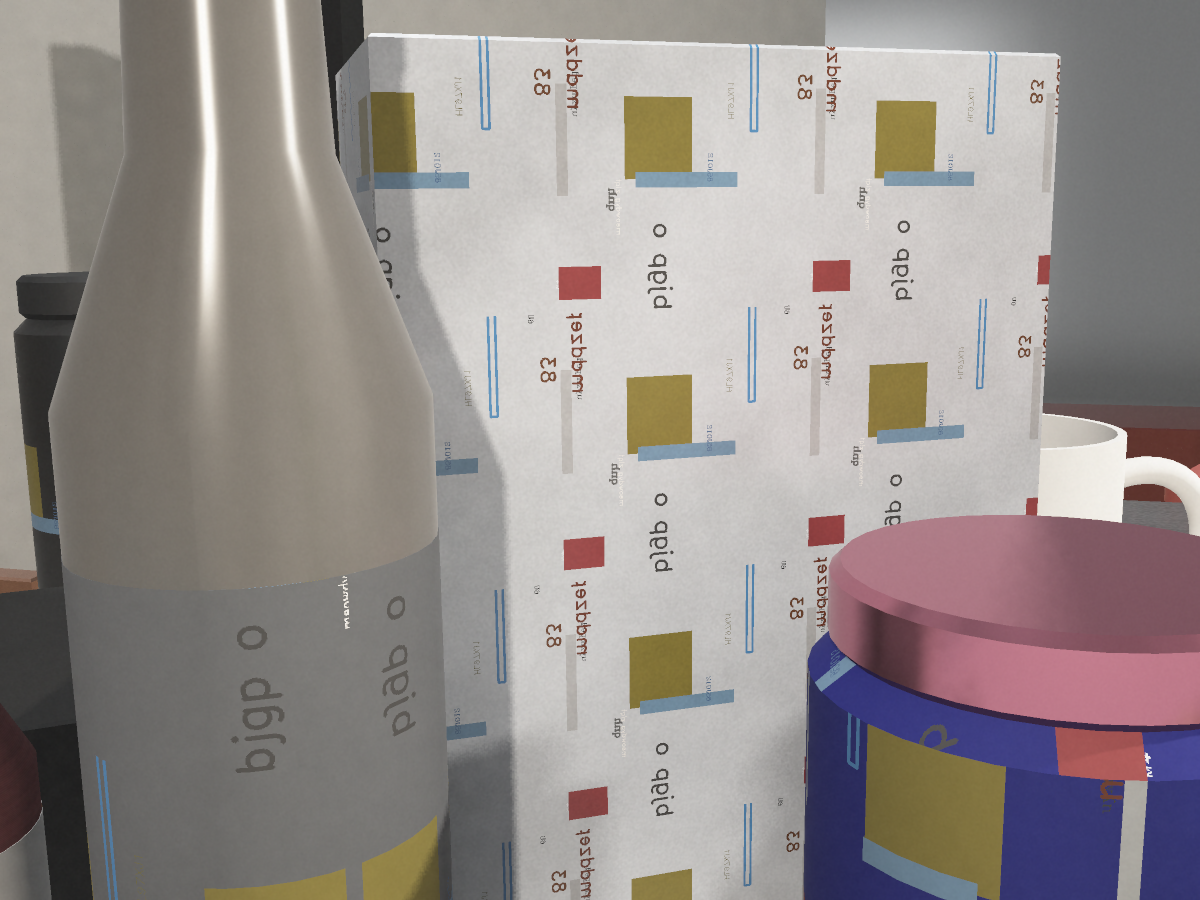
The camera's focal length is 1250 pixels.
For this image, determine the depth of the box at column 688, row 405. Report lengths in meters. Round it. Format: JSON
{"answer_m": 0.27}
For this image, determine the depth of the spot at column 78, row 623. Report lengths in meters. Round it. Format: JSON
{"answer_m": 0.19}
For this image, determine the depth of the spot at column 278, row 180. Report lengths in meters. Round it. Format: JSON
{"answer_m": 0.18}
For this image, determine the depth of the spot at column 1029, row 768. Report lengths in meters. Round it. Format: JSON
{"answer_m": 0.18}
